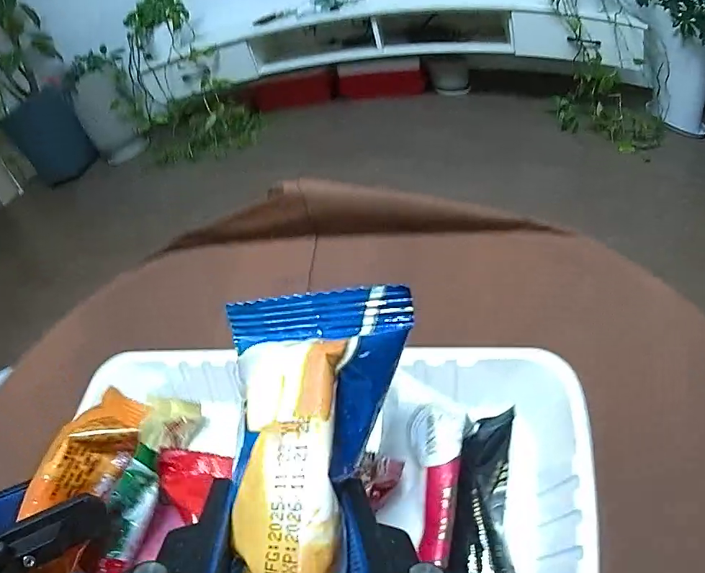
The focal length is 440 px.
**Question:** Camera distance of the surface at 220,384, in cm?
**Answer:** 22.8 cm

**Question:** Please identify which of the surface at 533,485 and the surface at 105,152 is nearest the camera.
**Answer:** The surface at 533,485

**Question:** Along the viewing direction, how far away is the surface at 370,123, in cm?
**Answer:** 160.1 cm

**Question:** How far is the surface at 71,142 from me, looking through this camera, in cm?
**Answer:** 187.4 cm

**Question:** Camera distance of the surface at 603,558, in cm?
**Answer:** 15.1 cm

